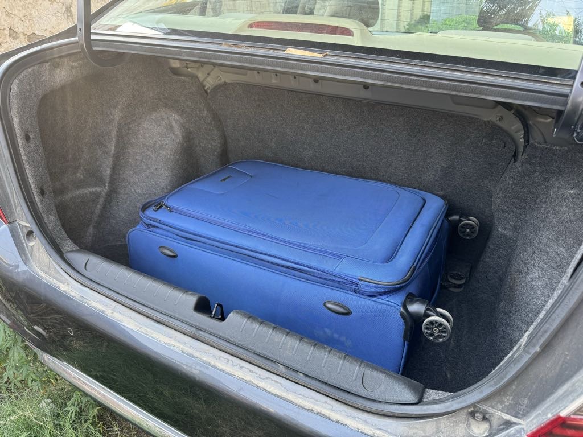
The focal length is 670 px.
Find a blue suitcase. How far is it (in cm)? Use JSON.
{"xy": [302, 251], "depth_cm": 167.2}
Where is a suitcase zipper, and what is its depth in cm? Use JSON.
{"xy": [288, 262], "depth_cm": 165.9}
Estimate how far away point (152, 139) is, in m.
2.163
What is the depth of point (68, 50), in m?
1.784
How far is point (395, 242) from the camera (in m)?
1.710
